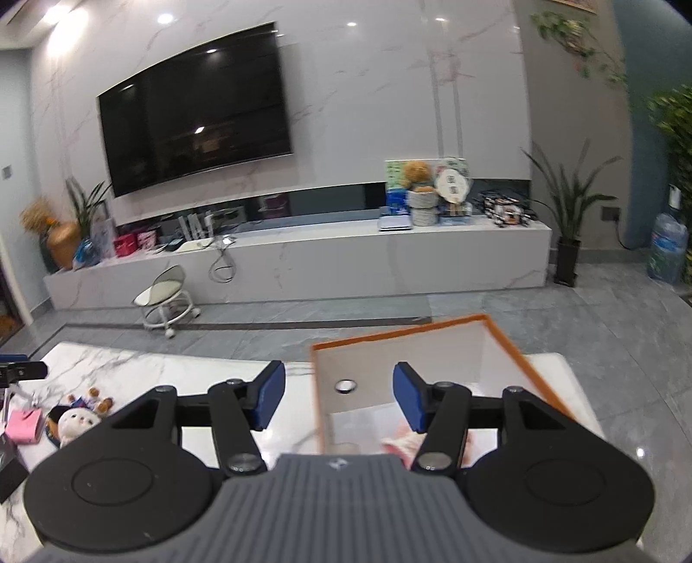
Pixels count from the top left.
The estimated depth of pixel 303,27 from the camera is 1.20 meters.
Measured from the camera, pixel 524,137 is 1.33 meters away.
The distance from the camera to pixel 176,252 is 1.59 meters.
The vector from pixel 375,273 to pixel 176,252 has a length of 1.06 meters.
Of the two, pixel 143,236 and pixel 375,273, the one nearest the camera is pixel 375,273.
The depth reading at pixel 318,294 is 1.57 meters.
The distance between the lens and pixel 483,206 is 1.52 meters.
